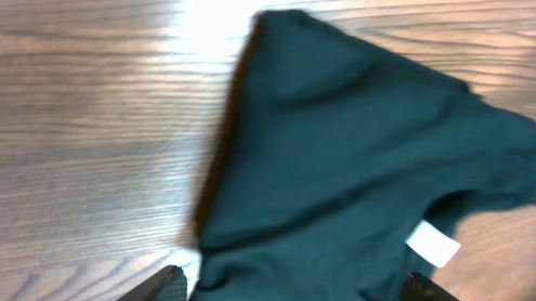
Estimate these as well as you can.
**Question:** If a crop mistakenly cut the part of the black cloth located at [373, 149] out of the photo, which half was removed, right or left?
**Answer:** right

**Question:** Which side of the small white label located at [430, 243] would you tap to send it away from the middle of the picture, right or left?
**Answer:** left

